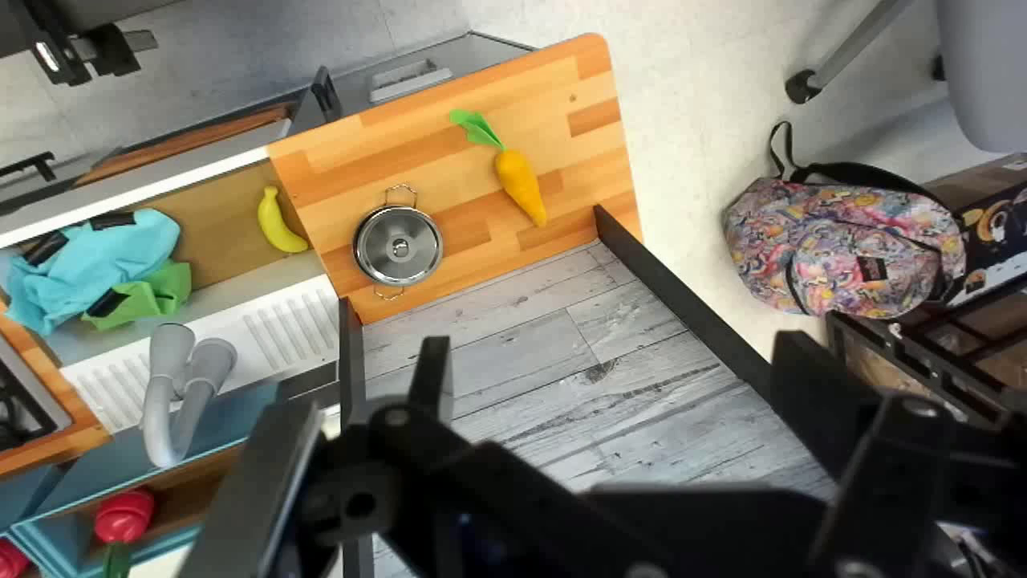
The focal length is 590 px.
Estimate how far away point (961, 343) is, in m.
1.254
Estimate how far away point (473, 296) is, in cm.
72.5
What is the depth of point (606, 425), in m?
0.489
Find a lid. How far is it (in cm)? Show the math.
Pixel: (384, 240)
Edges: (353, 246), (442, 246)
Size in pixels = 442 - 353 = 89 px
Physical size ≈ 9.9 cm
Depth = focal length × physical size / size in pixels = 590 × 9.9 / 89 = 65.6 cm
